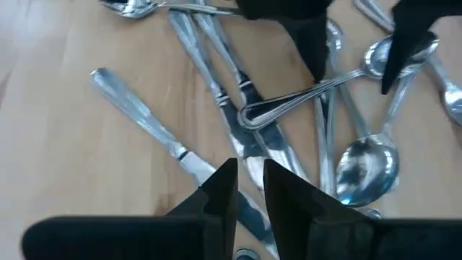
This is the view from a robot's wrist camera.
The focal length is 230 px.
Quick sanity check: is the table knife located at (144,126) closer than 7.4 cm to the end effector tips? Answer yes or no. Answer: No
